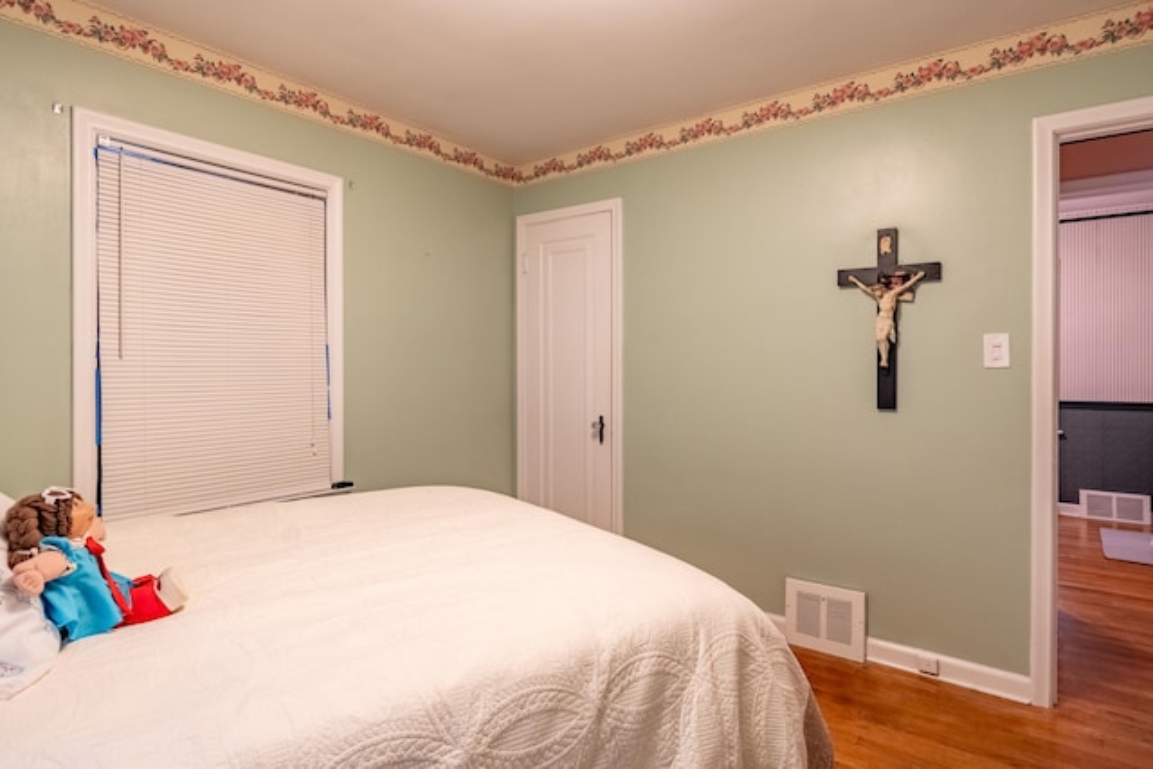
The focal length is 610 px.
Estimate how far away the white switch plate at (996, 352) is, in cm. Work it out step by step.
Edges: (996, 332), (996, 368)
Real span ≈ 13.2 cm
Apparent span = 368 − 332 = 36 px
Distance = focal length × real span ÷ apparent span = 610 × 13.2 ÷ 36 = 223.7 cm
